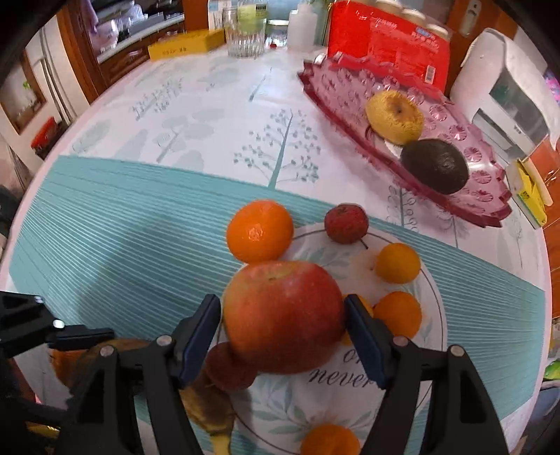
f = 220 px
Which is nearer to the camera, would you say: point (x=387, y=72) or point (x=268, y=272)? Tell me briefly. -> Point (x=268, y=272) is nearer.
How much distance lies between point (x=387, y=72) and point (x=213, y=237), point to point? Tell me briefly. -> Approximately 0.328 m.
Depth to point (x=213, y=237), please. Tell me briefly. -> Close to 0.163 m.
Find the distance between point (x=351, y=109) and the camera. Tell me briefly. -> It's about 0.215 m away.
